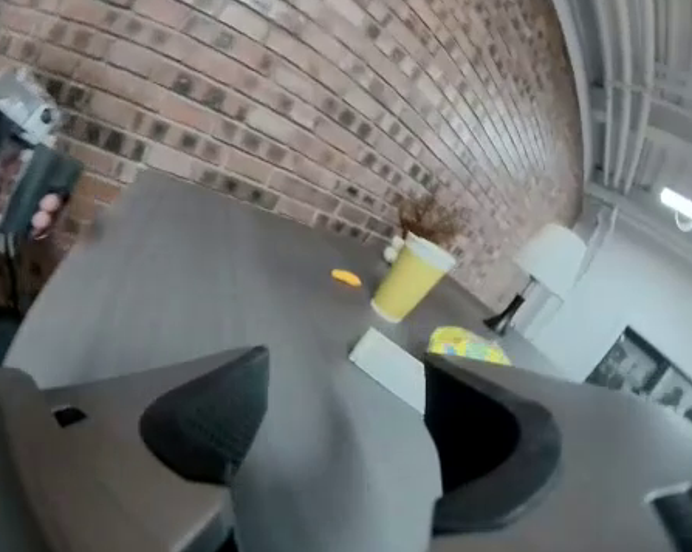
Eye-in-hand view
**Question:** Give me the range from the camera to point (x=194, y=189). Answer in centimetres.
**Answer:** 38.0 centimetres.

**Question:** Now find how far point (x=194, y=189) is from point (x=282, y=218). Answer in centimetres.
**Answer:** 19.9 centimetres.

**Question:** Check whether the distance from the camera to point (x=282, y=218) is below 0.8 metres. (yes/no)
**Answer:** Yes.

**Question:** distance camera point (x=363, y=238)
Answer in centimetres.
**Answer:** 84.0 centimetres.

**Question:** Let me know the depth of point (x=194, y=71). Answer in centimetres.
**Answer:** 33.2 centimetres.

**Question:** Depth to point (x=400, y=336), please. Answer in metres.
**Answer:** 0.338 metres.

